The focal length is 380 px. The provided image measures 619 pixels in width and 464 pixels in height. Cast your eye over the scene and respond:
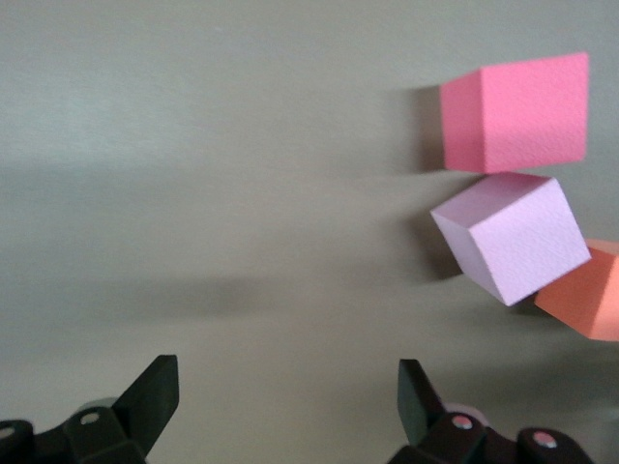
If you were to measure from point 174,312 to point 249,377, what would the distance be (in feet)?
0.266

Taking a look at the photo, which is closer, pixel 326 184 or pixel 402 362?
pixel 402 362

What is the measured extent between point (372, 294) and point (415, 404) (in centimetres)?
17.3

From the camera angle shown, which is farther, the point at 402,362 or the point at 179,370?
the point at 179,370

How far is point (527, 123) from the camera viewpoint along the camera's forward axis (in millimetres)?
213

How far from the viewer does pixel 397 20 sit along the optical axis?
25.1 cm

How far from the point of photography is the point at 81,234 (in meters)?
0.274

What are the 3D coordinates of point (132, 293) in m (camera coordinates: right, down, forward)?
(-0.138, 0.044, 0.286)

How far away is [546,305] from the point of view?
293 mm

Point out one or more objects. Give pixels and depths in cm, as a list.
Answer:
- red block [517,111]: 21.1 cm
- loose pink block [510,237]: 22.7 cm

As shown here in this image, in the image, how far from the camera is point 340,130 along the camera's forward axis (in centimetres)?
26.6

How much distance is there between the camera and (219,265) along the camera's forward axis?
284 mm

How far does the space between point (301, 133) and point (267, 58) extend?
5.5 centimetres

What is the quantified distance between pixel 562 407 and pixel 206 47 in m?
0.414

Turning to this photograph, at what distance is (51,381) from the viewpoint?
0.300 meters

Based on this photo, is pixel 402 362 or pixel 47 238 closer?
pixel 402 362

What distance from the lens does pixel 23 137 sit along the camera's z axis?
25.7 cm

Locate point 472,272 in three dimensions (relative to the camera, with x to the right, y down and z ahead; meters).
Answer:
(0.116, 0.026, 0.270)
